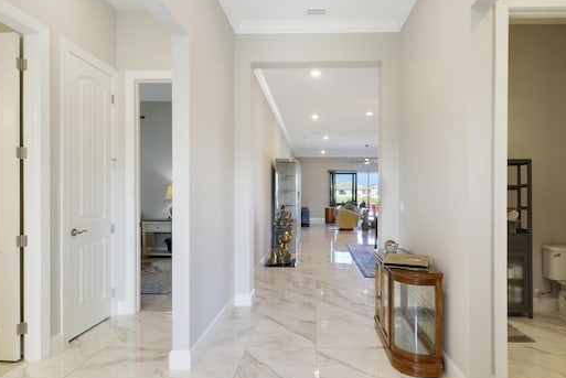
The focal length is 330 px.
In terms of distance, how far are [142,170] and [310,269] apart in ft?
12.7

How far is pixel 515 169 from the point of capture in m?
3.45

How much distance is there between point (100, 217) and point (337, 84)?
4012 millimetres

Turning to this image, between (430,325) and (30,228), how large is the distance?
2993 mm

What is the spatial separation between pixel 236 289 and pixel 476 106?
9.26 ft

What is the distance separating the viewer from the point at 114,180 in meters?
3.39

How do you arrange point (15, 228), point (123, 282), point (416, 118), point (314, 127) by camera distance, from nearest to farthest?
point (15, 228) → point (416, 118) → point (123, 282) → point (314, 127)

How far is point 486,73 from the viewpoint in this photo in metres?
1.92

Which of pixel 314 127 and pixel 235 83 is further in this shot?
pixel 314 127

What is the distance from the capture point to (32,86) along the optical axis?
2497 millimetres

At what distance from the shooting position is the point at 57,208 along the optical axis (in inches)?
104

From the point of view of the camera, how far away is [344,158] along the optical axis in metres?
15.4

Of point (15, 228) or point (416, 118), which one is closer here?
point (15, 228)

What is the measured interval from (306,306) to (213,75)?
253 cm

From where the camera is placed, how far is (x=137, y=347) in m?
2.61

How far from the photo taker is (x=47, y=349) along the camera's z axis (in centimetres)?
246

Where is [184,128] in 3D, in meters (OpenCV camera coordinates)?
(-0.68, -0.42, 2.33)

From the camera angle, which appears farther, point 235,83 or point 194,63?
point 235,83

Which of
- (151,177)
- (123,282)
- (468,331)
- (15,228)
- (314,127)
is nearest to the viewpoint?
(468,331)

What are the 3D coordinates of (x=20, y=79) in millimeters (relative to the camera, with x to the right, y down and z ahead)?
(-1938, -801, 2498)

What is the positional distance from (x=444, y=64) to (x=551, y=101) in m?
1.95

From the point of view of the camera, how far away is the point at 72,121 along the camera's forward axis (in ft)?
9.33

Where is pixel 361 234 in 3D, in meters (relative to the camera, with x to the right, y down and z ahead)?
(2.58, 1.51, 10.78)
